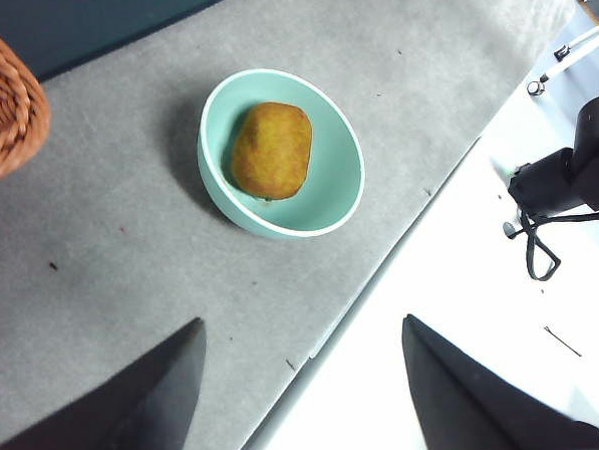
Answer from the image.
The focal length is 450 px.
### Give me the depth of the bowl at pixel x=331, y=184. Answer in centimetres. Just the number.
33.8

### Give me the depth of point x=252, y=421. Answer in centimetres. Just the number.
28.8

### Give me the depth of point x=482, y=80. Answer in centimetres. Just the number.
55.1

